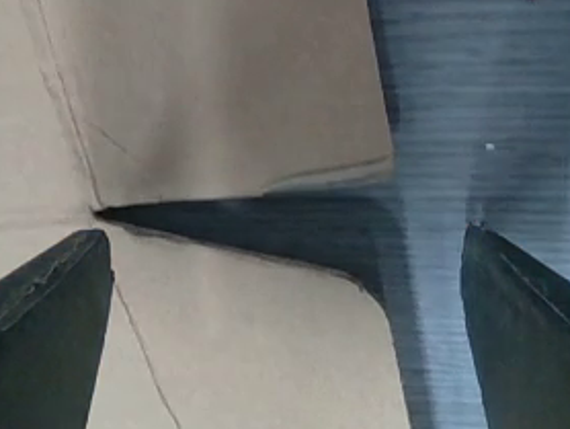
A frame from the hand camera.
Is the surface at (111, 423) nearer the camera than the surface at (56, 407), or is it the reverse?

The surface at (56, 407).

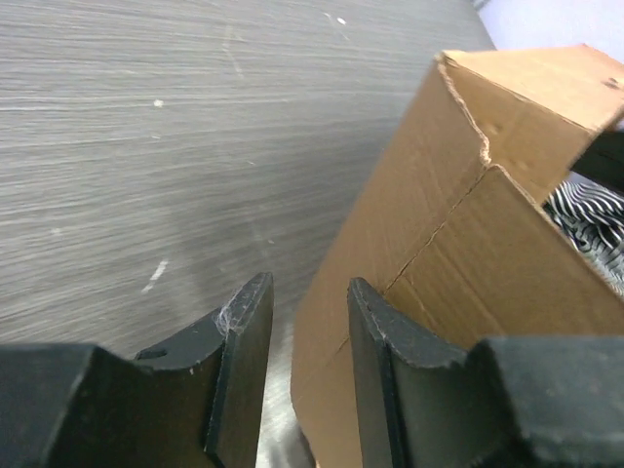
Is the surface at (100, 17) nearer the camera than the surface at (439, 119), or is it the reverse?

The surface at (439, 119).

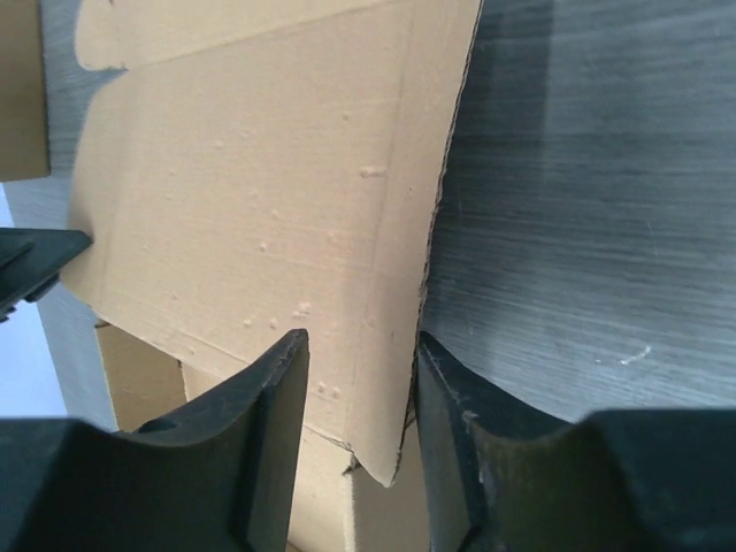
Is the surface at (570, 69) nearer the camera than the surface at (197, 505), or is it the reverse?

The surface at (197, 505).

